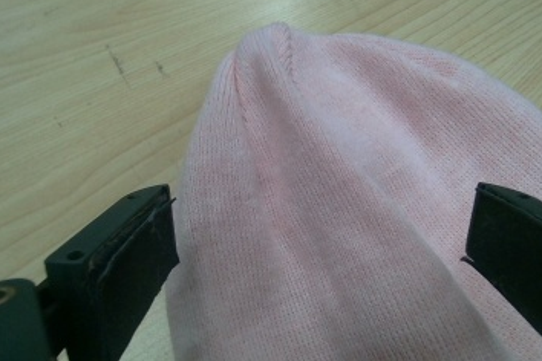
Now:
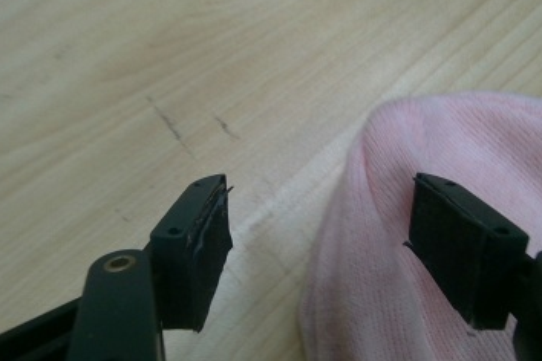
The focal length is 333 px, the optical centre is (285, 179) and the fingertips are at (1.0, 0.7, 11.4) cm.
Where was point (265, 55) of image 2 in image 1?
[206, 25]
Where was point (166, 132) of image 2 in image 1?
[113, 68]
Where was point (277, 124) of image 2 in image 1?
[203, 70]
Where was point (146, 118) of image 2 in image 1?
[100, 58]
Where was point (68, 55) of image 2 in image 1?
[54, 13]
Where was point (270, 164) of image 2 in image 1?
[188, 96]
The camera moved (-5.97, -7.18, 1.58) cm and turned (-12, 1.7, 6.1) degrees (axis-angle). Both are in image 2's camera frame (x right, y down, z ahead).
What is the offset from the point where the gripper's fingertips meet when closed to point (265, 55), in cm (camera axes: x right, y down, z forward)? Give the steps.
In image 1: (206, 25)
Lens distortion: small
Without the rotation = (206, 25) rotated by (12, -1.7, -6.1) degrees = (162, -60)
Shift in y = -60 - 55 = -115 px
Pixels from centre = -60 - 179 = -239 px
Depth = (focal length × move down - pixels from centre × move ahead) / shift = (333 × (-7.18) - (-239) × 1.58) / (-115) = (-2390.94 - (-377.62)) / (-115) = -2013.32 / (-115) = 17.5 cm
Right of the camera = (x - centre x) × depth / focal length = (265 - 285) × 17.5 / 333 = -1.1 cm
Down from the camera = (y - centre y) × depth / focal length = (55 - 179) × 17.5 / 333 = -6.5 cm
Offset = (right, down, depth) - fingertips = (-1.1, -6.5, 17.5) - (1.0, 0.7, 11.4) = (-2.1, -7.2, 6.1) cm
Between the fingers? no
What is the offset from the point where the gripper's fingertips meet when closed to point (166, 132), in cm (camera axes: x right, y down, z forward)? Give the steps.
In image 1: (113, 68)
Lens distortion: small
Without the rotation = (113, 68) rotated by (12, -1.7, -6.1) degrees = (67, 3)
Shift in y = 3 - 132 = -129 px
Pixels from centre = 3 - 179 = -176 px
Depth = (focal length × move down - pixels from centre × move ahead) / shift = (333 × (-7.18) - (-176) × 1.58) / (-129) = (-2390.94 - (-278.08)) / (-129) = -2112.86 / (-129) = 16.4 cm
Right of the camera = (x - centre x) × depth / focal length = (166 - 285) × 16.4 / 333 = -5.9 cm
Down from the camera = (y - centre y) × depth / focal length = (132 - 179) × 16.4 / 333 = -2.3 cm
Offset = (right, down, depth) - fingertips = (-5.9, -2.3, 16.4) - (1.0, 0.7, 11.4) = (-6.9, -3.0, 5.0) cm
Between the fingers? no
